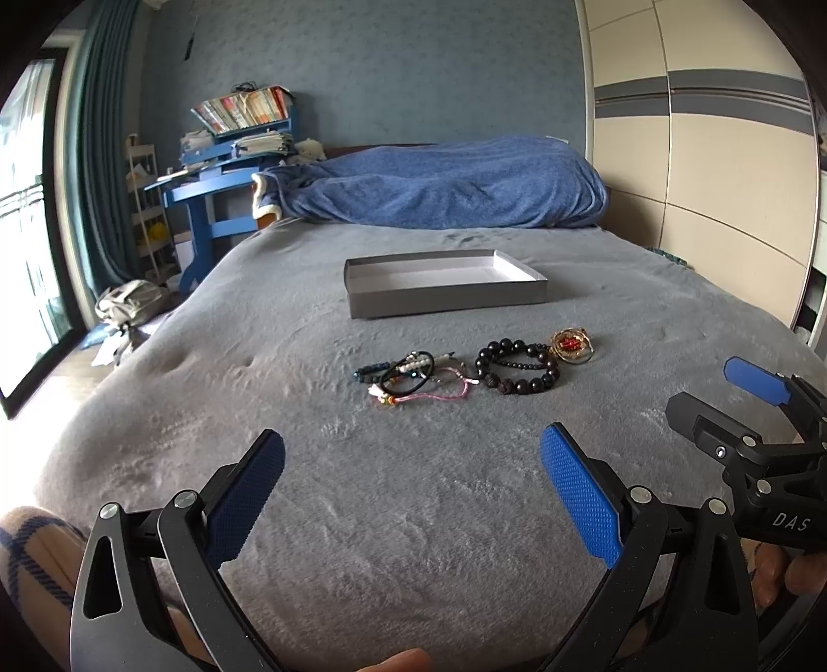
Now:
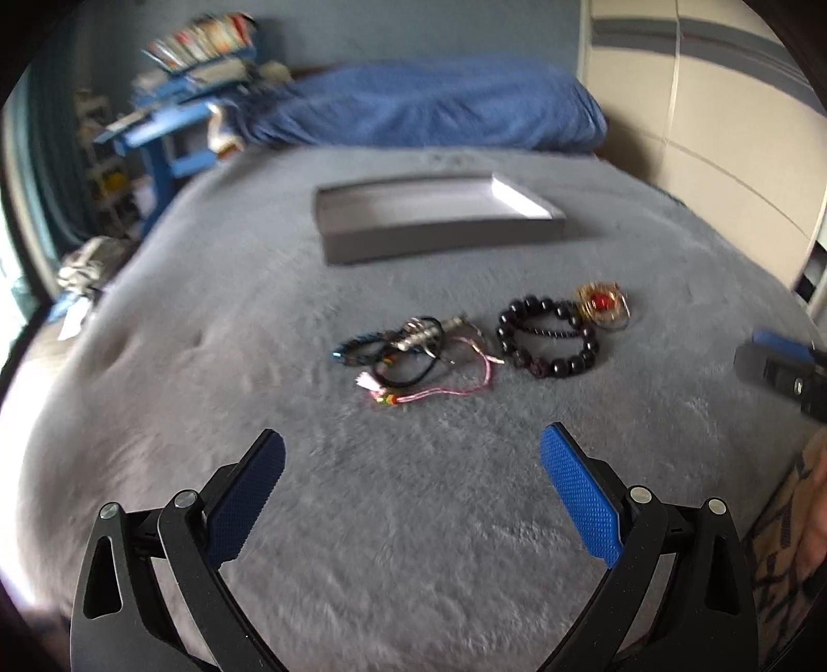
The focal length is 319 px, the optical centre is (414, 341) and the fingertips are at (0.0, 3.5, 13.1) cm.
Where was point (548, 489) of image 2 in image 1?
[502, 463]
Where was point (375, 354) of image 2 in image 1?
[383, 375]
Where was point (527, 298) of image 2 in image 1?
[503, 340]
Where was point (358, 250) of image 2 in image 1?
[377, 307]
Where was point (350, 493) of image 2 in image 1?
[353, 456]
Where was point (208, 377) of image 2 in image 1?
[255, 385]
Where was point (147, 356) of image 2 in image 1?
[202, 369]
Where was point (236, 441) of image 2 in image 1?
[275, 424]
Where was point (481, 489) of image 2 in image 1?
[449, 458]
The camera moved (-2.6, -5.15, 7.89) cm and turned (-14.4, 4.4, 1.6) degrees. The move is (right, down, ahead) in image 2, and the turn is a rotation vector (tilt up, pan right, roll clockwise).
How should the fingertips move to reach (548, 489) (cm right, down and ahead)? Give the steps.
Same point in image 1: (502, 463)
Lens distortion: too large to triangulate
Estimated depth: about 14.9 cm
Right of the camera: about 7.3 cm
Down from the camera: about 8.1 cm
From the fingertips = (right, down, depth) - fingertips = (7.3, 8.1, 14.9) - (0.0, 3.5, 13.1) = (7.3, 4.6, 1.8) cm
Between the fingers? no
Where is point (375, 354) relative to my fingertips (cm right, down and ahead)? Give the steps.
Same point in image 1: (383, 375)
Lens distortion: small
With the camera's turn undone = (383, 375) rotated by (14.4, -4.4, -1.6) degrees = (358, 295)
Parallax in y = 295 - 354 = -59 px
Pixels from centre = 295 - 341 = -46 px
Depth = (focal length * move down - pixels from centre * move ahead) / parallax = (319 * (-5.15) - (-46) * 7.89) / (-59) = (-1642.85 - (-362.94)) / (-59) = -1279.91 / (-59) = 21.7 cm
Right of the camera = (x - centre x) * depth / focal length = (375 - 414) * 21.7 / 319 = -2.7 cm
Down from the camera = (y - centre y) * depth / focal length = (354 - 341) * 21.7 / 319 = 0.9 cm
From the fingertips = (right, down, depth) - fingertips = (-2.7, 0.9, 21.7) - (0.0, 3.5, 13.1) = (-2.7, -2.6, 8.6) cm
Between the fingers? no
